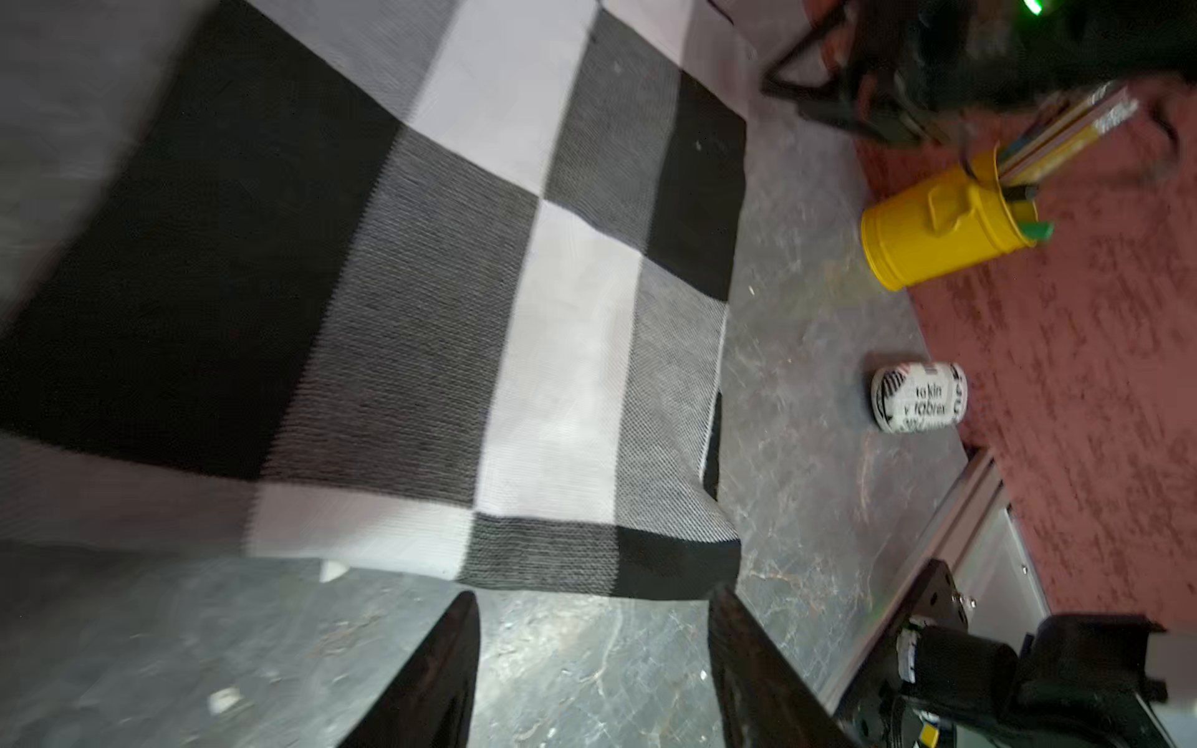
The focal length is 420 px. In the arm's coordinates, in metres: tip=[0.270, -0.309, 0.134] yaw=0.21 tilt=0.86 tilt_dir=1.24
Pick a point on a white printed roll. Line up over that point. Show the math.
White printed roll: pixel (917, 397)
Going straight down, the gripper lands at: (460, 541)
Error right in the image ≈ 0.397 m
Error up in the image ≈ 0.093 m
Image right, in the arm's axes = (cos(yaw), sin(yaw)) = (cos(0.21), sin(0.21)) = (0.978, 0.208)
Image up, in the arm's axes = (-sin(yaw), cos(yaw)) = (-0.208, 0.978)
Move = error right × image right + error up × image up = 0.397 × (0.978, 0.208) + 0.093 × (-0.208, 0.978) = (0.369, 0.174) m
New position = tip + move = (0.270, -0.309) + (0.369, 0.174) = (0.639, -0.135) m
Length of the move = √(0.369² + 0.174²) = 0.408 m
Lined up before the move (within 0.02 m)? 0.408 ≥ 0.02, so no
